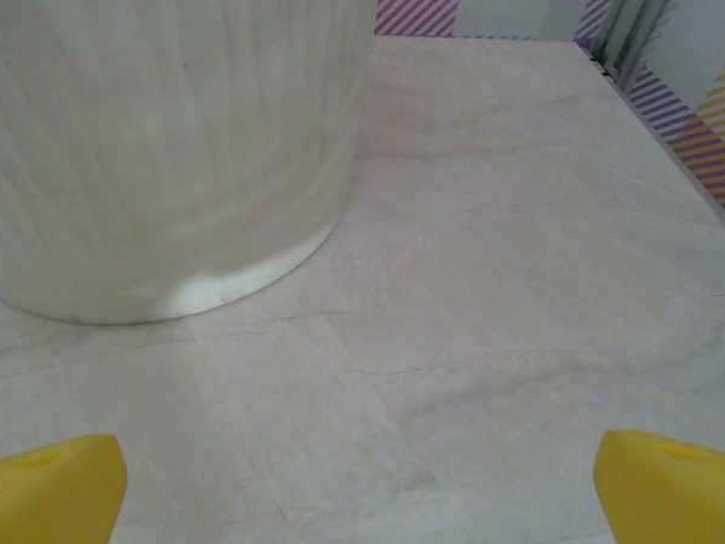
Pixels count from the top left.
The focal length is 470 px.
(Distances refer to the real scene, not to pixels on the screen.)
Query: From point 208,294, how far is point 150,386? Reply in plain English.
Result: It's about 0.045 metres.
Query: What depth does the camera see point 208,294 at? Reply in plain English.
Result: Roughly 0.208 metres from the viewpoint.
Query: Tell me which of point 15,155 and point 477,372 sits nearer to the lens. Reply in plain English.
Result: It looks like point 15,155 is nearer.
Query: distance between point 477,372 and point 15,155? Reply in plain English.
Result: Roughly 0.186 metres.
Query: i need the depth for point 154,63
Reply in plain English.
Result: It's about 0.127 metres away.
